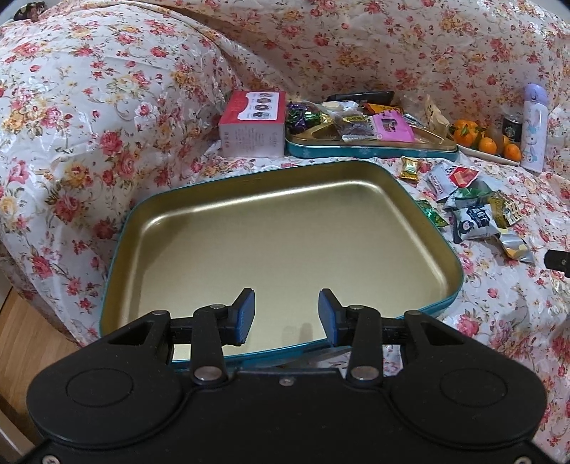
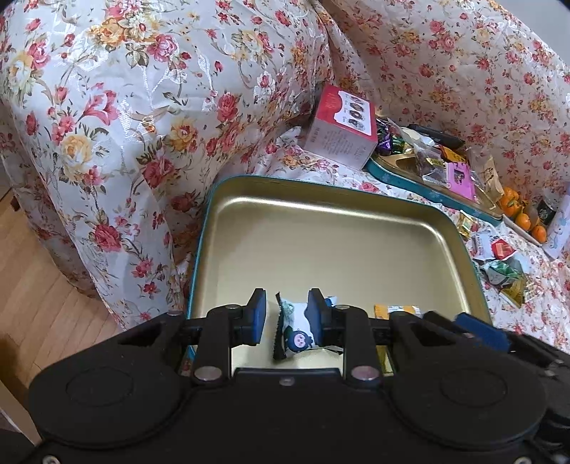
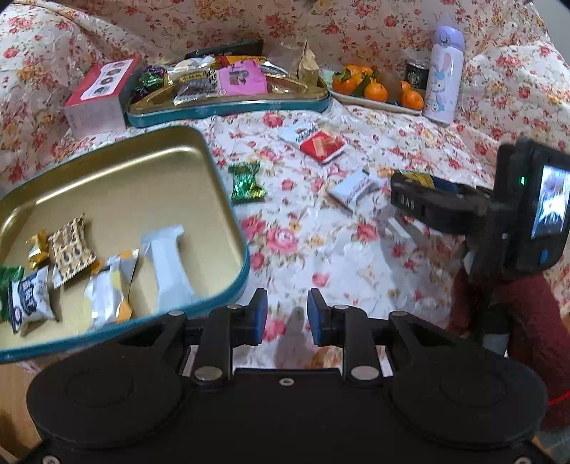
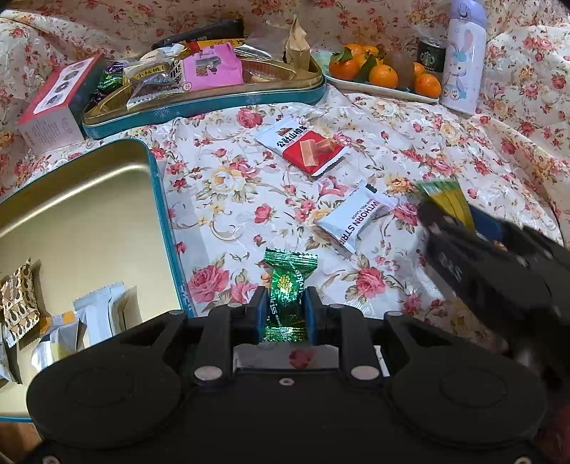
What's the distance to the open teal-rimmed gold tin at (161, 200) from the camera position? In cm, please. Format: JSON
{"estimate_cm": 16.6}
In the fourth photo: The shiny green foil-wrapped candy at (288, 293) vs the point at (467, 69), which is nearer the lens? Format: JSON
{"estimate": "shiny green foil-wrapped candy at (288, 293)"}
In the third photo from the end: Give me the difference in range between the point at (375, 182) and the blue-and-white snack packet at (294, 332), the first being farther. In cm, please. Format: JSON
{"estimate_cm": 19.1}
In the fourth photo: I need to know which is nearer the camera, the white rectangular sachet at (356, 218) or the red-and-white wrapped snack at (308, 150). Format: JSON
{"estimate": "white rectangular sachet"}
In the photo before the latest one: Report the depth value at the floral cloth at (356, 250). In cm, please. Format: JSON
{"estimate_cm": 23.4}
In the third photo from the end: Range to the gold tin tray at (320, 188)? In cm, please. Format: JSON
{"estimate_cm": 29.9}
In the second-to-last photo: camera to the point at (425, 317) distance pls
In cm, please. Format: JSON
{"estimate_cm": 19.8}
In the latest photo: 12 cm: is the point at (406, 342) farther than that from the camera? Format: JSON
{"estimate": false}
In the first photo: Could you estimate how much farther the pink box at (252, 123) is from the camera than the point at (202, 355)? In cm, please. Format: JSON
{"estimate_cm": 29.6}
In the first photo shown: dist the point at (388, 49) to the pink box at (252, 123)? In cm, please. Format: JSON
{"estimate_cm": 30.5}
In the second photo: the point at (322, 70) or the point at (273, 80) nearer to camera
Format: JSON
{"estimate": "point at (273, 80)"}
